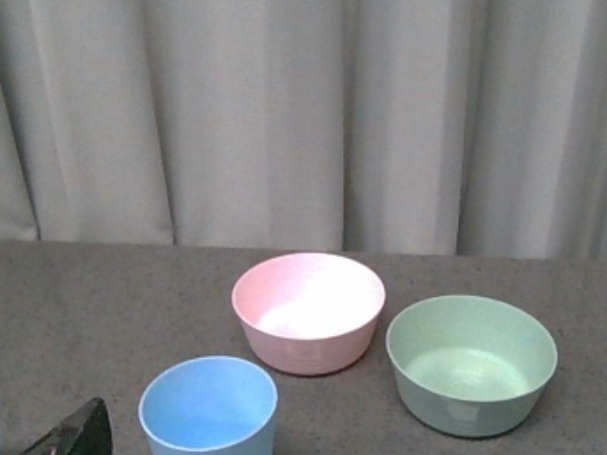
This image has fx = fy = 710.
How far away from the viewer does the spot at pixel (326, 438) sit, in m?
It's roughly 0.477 metres from the lens.
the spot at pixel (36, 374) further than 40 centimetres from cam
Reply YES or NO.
YES
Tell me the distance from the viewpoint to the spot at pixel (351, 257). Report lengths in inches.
The spot at pixel (351, 257) sits about 27.7 inches away.
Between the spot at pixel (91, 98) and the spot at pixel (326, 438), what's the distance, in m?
Close to 0.368 metres.
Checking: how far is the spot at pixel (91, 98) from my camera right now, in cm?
Maybe 64.0 centimetres.
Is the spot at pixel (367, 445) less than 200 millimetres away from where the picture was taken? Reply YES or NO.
NO
